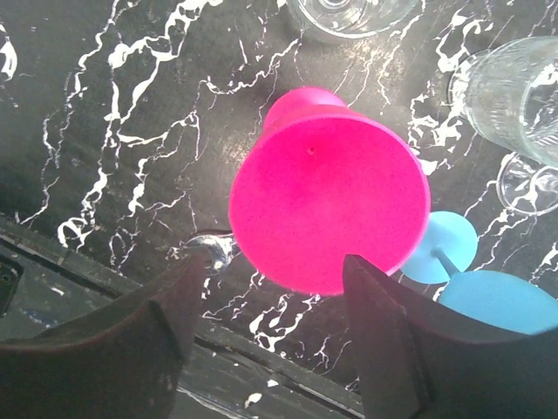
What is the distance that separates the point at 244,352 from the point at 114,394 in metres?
0.359

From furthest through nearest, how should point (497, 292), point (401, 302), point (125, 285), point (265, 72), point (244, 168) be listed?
point (125, 285), point (265, 72), point (497, 292), point (244, 168), point (401, 302)

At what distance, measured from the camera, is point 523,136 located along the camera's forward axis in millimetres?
199

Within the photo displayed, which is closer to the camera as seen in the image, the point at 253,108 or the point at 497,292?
the point at 497,292

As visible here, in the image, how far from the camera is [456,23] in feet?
0.917

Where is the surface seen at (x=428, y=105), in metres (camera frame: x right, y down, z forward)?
(0.119, -0.083, 0.302)

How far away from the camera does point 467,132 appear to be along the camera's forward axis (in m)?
0.309

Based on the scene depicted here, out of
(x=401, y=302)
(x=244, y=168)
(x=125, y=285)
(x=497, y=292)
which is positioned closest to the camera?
(x=401, y=302)

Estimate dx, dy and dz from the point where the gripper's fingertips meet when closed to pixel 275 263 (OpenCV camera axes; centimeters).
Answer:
(0.0, 0.4, 2.4)

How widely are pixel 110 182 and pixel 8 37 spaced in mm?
132

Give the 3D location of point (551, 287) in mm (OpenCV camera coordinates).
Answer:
(263, 76, 362)

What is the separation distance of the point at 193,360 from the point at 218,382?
1.61 inches

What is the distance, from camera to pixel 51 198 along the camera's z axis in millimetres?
340

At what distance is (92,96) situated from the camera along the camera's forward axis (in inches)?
12.01

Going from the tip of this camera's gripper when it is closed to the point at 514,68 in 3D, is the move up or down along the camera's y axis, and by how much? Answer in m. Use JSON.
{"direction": "up", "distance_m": 0.098}

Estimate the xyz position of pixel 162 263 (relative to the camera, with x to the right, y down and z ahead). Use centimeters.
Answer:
(-11.2, 5.2, 36.2)

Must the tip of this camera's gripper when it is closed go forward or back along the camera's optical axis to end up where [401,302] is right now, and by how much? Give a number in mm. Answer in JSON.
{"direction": "back", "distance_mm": 58}

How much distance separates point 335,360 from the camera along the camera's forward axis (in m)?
0.402

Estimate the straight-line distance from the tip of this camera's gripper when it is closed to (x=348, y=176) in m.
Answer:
0.074

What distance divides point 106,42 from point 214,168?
127 mm

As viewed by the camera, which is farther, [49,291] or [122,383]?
[49,291]

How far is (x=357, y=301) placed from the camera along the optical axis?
0.390ft

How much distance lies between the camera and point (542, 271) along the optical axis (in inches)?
13.98

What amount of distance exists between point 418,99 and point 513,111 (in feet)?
0.347

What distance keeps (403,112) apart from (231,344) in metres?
0.284

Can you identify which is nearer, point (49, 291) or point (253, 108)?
point (253, 108)

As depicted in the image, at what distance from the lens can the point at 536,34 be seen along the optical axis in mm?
281
